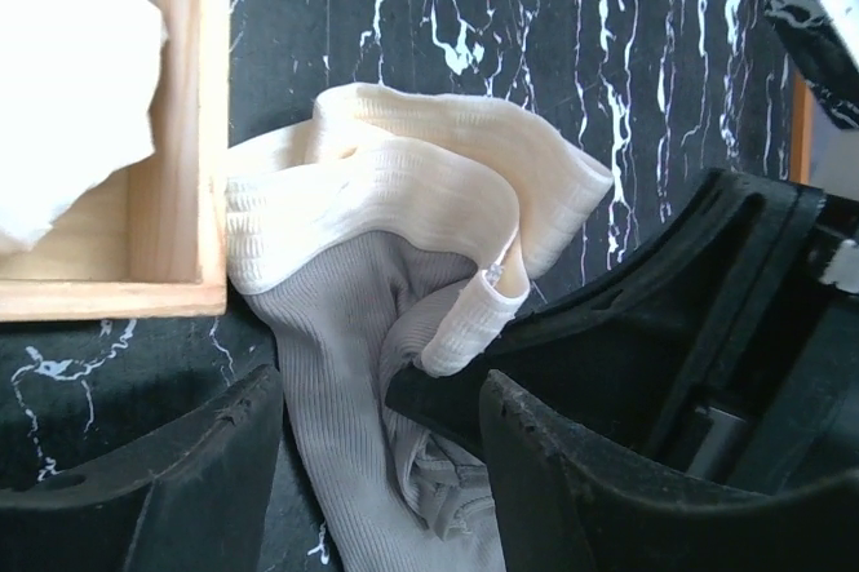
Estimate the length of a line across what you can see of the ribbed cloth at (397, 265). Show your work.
Physical span ≈ 15.1 cm
Edges: (335, 543), (436, 96)
Span in pixels = sqrt((436 - 335)^2 + (543 - 96)^2) = 458 px
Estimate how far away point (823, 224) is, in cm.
12.4
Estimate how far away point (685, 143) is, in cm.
36.4
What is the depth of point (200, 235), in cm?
11.2
